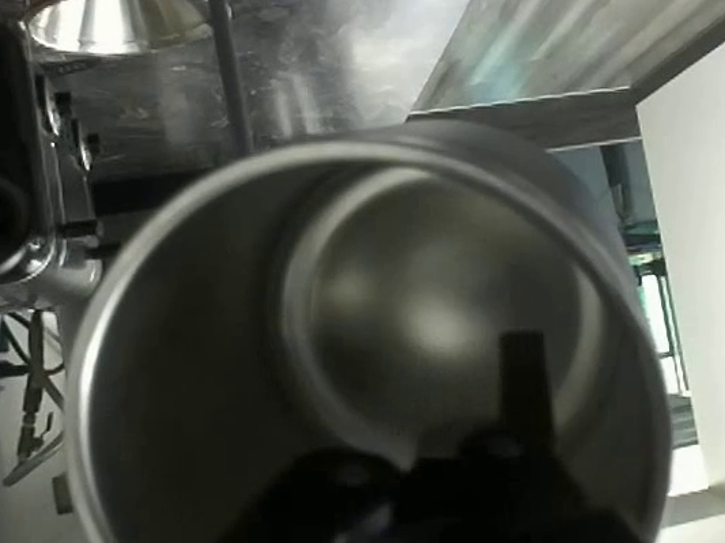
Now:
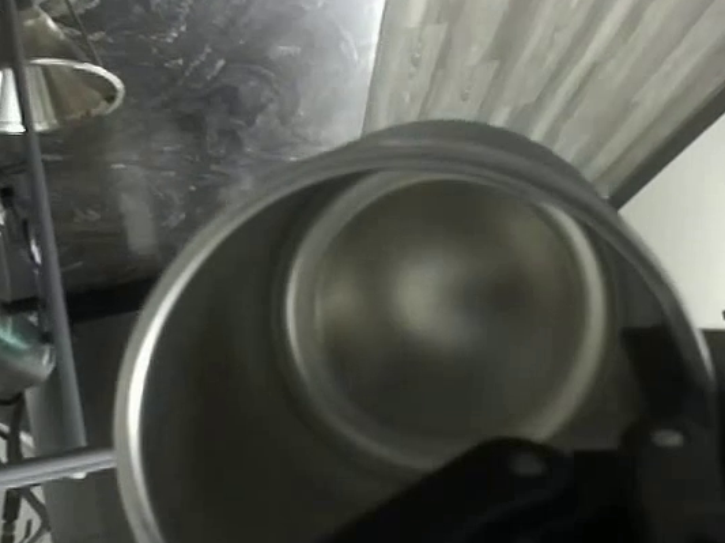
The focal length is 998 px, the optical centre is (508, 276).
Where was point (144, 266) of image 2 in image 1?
[184, 161]
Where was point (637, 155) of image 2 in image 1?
[666, 49]
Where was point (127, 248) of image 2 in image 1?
[170, 144]
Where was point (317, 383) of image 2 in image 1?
moved
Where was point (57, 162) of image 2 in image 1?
[116, 62]
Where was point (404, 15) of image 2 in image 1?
out of view
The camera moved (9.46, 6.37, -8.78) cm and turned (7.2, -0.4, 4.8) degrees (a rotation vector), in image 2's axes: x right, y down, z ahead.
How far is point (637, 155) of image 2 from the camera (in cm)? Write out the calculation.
In image 1: (666, 49)
Lens distortion: small
Corrected for the turn = (666, 49) rotated by (-7.2, 0.4, -4.8) degrees = (656, 165)
Disparity in x = 656 - 637 = 19 px
Pixels from centre = 656 - 508 = 148 px
Depth = (focal length · move right - pixels from centre · move ahead) / disparity = (998 · 9.46 - 148 · (-8.78)) / 19 = (9441.08 - (-1299.44)) / 19 = 10740.52 / 19 = 565.3 cm
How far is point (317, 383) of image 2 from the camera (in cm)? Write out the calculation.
In image 1: it moved, so can't triangulate
Depth by eye ≈ 21.1 cm
